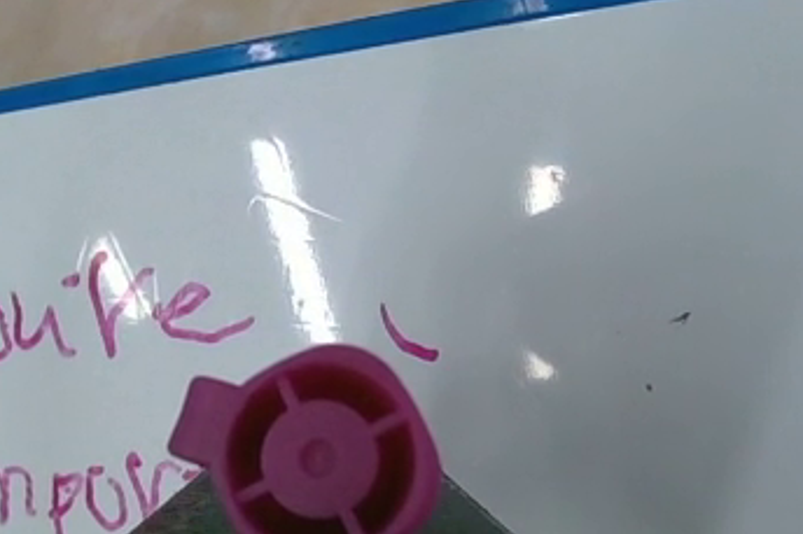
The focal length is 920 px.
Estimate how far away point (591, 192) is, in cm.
17.0
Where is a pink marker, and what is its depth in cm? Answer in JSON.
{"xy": [318, 453], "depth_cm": 7.5}
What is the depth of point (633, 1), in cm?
15.7
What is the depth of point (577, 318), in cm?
17.7
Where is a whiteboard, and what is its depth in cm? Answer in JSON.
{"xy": [624, 208], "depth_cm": 16.8}
